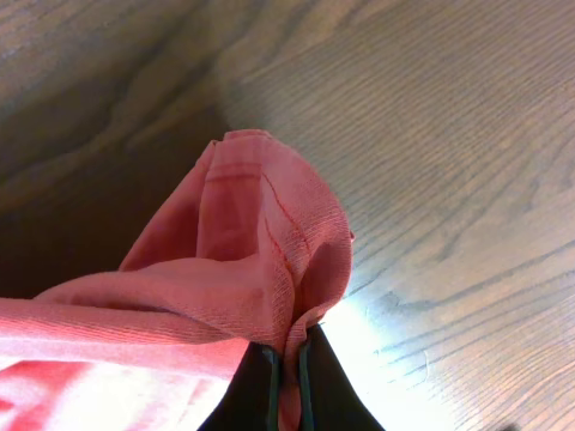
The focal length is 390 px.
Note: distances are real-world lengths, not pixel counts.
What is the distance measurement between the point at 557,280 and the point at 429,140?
0.580ft

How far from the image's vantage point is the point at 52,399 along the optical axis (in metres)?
0.24

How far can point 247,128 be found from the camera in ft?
0.79

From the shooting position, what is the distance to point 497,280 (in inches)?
12.25

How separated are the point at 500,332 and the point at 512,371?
48mm

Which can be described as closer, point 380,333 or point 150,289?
point 150,289

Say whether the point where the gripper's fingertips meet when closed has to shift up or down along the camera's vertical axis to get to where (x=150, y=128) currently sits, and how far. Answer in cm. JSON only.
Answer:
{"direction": "up", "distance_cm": 8.6}

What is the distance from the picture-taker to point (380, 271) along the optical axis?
288 mm

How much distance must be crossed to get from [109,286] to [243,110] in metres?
0.13

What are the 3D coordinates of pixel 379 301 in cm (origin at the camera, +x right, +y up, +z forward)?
(7.0, -6.5, 29.6)

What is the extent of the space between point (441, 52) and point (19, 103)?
0.837 feet

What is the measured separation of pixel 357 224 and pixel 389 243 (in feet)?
0.10

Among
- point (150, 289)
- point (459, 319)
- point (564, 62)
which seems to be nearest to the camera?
point (150, 289)

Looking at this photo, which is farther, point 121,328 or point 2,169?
point 2,169

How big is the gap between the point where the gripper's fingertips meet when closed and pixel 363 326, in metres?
0.22

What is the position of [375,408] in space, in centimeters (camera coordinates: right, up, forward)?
(7.4, -16.3, 32.7)

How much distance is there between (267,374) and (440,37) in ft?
0.81

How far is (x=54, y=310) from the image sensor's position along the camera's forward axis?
0.591 feet

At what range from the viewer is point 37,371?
22.7 cm

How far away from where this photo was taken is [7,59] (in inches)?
8.18

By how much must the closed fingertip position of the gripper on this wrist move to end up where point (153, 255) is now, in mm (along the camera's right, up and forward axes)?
(-79, 11, 135)

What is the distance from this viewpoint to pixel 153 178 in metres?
0.24

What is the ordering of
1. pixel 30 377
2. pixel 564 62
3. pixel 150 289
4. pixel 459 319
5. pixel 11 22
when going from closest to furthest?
pixel 150 289
pixel 11 22
pixel 30 377
pixel 564 62
pixel 459 319

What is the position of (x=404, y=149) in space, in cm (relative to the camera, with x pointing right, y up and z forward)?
(7.9, 4.5, 26.4)

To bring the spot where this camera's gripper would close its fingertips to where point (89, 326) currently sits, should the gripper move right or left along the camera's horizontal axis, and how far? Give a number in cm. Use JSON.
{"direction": "left", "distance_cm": 9.0}

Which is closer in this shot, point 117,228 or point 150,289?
point 150,289

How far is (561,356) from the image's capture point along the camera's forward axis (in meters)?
0.35
